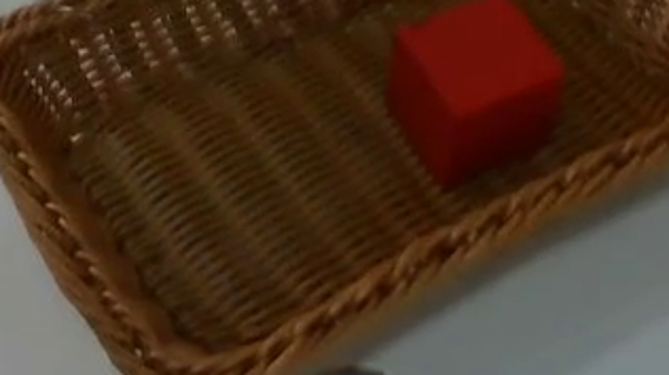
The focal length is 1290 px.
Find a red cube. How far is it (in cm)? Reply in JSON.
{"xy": [473, 90], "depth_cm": 49.0}
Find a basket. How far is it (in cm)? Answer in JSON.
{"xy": [225, 200], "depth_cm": 52.5}
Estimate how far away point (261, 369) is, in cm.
42.5
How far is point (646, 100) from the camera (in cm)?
55.6
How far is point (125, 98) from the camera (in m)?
0.556
